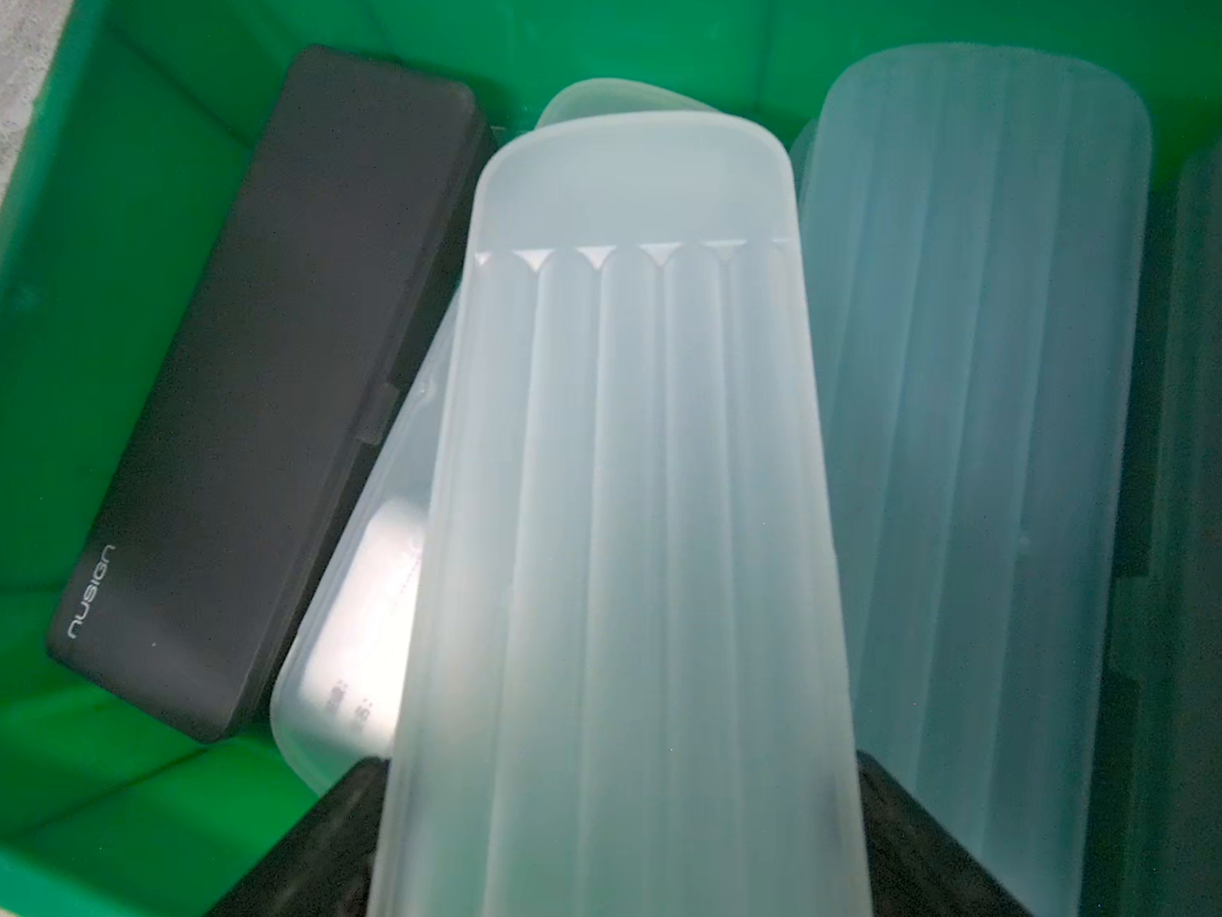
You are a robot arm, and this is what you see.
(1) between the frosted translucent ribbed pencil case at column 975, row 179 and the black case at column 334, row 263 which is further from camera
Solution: black case
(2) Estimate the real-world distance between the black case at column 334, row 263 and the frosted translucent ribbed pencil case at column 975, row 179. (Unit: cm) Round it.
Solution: 18
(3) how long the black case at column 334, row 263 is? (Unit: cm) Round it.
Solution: 20
